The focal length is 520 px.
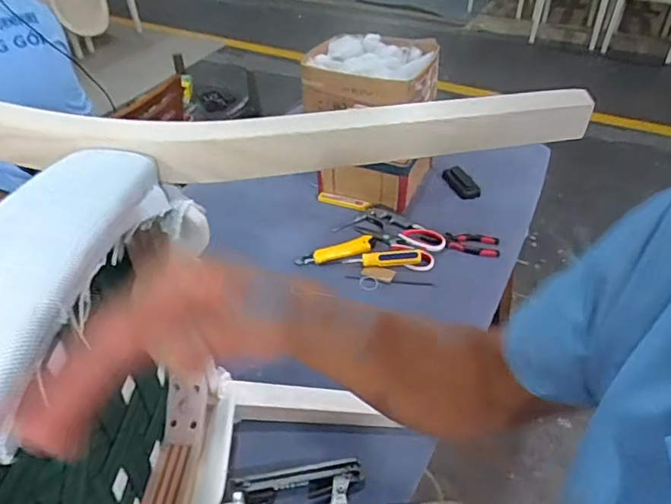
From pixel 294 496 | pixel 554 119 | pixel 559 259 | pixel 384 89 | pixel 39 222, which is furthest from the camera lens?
pixel 559 259

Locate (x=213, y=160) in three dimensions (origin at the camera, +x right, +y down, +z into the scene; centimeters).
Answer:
(-10.8, -8.1, 45.7)

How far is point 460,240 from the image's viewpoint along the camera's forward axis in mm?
1072

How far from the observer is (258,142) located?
0.442 m

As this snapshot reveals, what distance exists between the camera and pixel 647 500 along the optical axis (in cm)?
26.3

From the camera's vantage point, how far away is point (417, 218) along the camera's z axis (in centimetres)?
116.0

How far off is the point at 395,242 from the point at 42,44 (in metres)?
1.287

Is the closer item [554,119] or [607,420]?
[607,420]

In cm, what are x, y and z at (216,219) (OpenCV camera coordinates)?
(-23.1, -6.3, 100.9)

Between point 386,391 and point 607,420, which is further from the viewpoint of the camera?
point 386,391

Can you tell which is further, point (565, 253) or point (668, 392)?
point (565, 253)

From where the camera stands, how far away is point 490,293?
3.349 feet

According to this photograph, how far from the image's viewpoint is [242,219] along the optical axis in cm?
104.1

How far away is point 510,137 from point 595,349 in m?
0.196

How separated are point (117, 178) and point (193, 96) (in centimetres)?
195.4

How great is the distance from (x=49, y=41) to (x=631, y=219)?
5.858ft

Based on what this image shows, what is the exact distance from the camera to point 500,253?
3.458 feet

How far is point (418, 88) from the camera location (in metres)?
1.230

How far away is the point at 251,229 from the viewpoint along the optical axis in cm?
102.6

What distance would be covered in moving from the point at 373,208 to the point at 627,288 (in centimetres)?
87.1

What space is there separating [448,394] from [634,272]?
0.534ft

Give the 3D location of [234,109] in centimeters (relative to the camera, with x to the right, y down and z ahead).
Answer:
(-41.3, -58.5, 212.9)

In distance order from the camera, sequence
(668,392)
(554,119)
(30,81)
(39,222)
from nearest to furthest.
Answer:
(668,392) → (39,222) → (554,119) → (30,81)
